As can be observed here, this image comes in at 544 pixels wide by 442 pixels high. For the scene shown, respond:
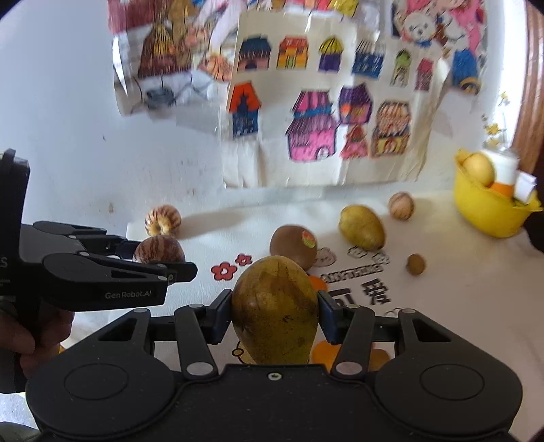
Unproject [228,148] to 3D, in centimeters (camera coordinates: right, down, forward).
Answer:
(-6.6, -12.4, 34.6)

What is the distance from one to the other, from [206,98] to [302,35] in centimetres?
15.4

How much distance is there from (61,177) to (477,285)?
670 millimetres

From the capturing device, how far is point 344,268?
1.032 ft

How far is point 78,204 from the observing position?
344 mm

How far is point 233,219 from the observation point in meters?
0.388

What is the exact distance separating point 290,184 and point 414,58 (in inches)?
11.91

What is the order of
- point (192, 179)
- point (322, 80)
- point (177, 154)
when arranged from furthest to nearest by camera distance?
1. point (192, 179)
2. point (177, 154)
3. point (322, 80)

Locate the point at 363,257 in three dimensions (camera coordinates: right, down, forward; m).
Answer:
(0.121, 0.030, 0.330)

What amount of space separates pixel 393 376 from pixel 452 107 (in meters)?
0.517

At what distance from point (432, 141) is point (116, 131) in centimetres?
54.3

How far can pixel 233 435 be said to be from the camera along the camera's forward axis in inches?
1.42

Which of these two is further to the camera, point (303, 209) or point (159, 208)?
point (303, 209)

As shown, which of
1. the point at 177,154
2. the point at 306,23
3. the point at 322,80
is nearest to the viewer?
the point at 306,23

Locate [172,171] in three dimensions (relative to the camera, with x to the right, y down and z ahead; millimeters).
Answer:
(-154, -96, 354)

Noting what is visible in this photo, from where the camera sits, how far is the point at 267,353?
0.366 feet

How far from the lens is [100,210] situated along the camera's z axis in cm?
36.2

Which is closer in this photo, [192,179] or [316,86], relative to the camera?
[316,86]

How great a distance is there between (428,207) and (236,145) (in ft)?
1.200

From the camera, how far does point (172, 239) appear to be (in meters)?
0.221

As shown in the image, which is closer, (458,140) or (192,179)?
(192,179)

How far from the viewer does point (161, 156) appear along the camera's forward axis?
1.100ft

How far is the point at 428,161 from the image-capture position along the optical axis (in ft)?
1.399
